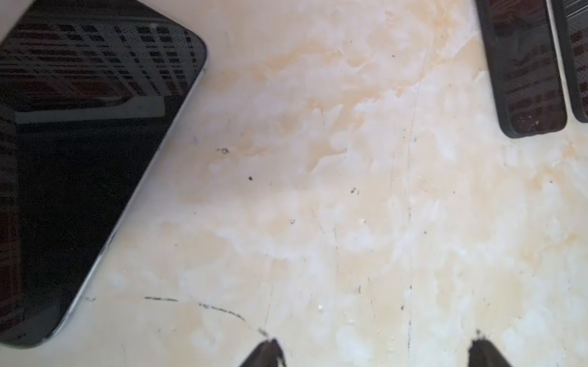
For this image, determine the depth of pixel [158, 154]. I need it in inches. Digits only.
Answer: 7.5
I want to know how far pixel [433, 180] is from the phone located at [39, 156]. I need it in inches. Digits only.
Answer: 8.2
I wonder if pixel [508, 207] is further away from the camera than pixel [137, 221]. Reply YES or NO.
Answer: YES
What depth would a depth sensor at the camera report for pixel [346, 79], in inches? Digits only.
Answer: 8.5
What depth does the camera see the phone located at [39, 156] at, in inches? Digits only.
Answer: 6.8
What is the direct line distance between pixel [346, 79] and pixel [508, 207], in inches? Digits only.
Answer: 6.2
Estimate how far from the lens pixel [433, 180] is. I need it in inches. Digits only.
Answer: 8.8
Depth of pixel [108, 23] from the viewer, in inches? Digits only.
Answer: 7.2
